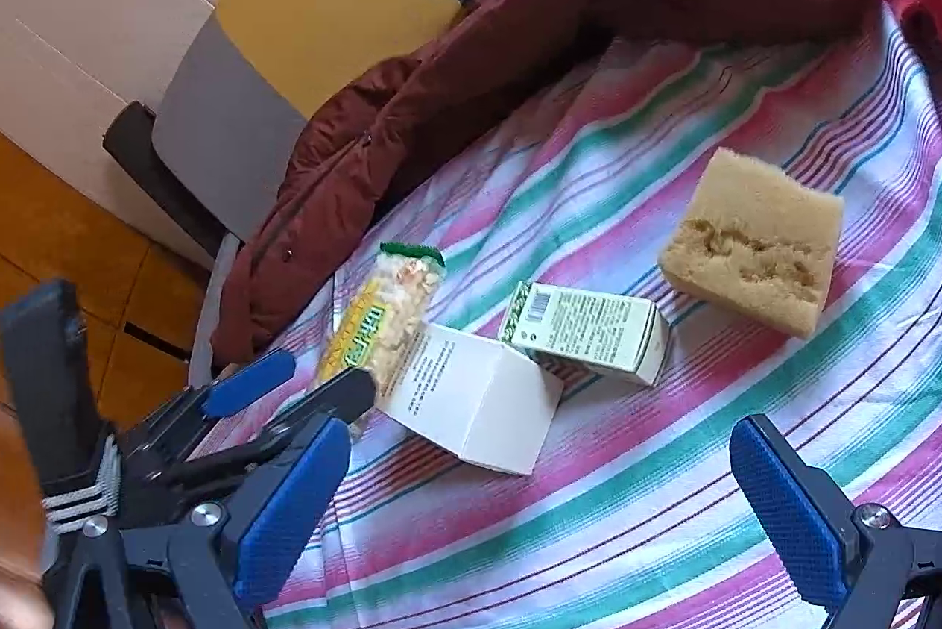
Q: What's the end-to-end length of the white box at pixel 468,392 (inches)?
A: About 3.0 in.
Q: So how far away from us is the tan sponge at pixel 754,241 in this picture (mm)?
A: About 165 mm.
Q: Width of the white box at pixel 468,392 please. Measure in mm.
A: About 50 mm.
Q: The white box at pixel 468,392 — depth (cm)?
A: About 18.3 cm.
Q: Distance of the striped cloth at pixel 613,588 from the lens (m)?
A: About 0.157 m.
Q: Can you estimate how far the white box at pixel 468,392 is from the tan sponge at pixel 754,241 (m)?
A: About 0.130 m.
